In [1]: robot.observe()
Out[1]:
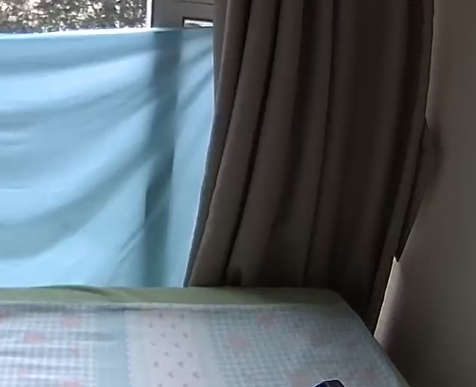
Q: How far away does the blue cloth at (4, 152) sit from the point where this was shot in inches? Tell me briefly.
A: Somewhere near 41.5 inches.
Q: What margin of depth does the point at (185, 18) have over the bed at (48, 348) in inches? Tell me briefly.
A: Something like 12.8 inches.
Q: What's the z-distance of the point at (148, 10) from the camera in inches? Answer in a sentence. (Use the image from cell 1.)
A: I'd say 43.5 inches.
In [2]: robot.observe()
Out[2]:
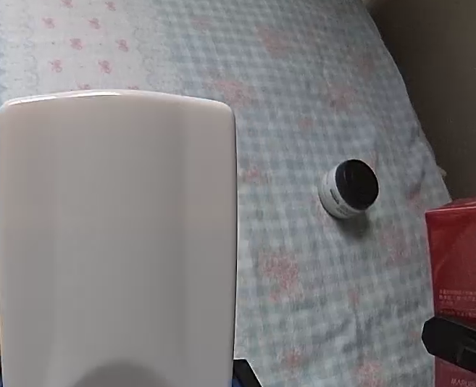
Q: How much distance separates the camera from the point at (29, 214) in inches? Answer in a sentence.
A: It's 3.4 inches away.
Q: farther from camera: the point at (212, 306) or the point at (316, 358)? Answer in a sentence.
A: My answer is the point at (316, 358).
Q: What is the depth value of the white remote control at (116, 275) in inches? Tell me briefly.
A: Close to 3.6 inches.
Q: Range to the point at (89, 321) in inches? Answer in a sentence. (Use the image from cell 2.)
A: It's roughly 3.5 inches from the lens.
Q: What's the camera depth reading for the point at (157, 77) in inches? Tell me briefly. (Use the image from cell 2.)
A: Approximately 17.4 inches.
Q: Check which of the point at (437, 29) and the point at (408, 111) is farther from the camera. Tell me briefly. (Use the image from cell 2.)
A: Looks like the point at (437, 29).
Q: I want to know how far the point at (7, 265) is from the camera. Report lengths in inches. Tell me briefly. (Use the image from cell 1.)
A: Around 44.9 inches.
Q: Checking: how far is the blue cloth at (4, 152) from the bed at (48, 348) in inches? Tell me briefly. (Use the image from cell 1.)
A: Just about 21.8 inches.
